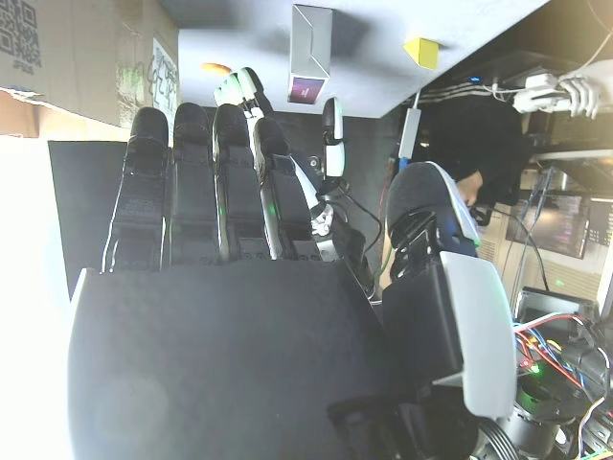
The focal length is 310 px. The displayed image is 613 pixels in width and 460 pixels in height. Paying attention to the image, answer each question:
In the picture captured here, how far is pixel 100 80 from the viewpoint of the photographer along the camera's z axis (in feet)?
0.653

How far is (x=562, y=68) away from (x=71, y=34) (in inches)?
48.84

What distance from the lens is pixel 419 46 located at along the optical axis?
0.350 metres

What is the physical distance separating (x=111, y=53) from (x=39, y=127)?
0.237 metres

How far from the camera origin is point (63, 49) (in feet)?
0.535

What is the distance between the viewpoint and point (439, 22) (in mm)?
315

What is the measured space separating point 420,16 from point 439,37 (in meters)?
0.055

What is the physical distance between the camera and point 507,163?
1453mm

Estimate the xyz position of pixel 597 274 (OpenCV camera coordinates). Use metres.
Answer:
(1.960, 0.181, 1.969)

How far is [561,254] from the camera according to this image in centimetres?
221.3

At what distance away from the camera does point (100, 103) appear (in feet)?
0.657

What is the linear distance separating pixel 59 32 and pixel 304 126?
71.4cm

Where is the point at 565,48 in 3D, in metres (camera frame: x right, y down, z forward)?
(0.793, -0.615, 0.880)

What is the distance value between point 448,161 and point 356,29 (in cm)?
135.2

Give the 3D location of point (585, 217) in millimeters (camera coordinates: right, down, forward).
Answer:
(1929, -214, 2027)

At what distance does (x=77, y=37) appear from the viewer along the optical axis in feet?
0.572

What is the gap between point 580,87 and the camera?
0.805 metres
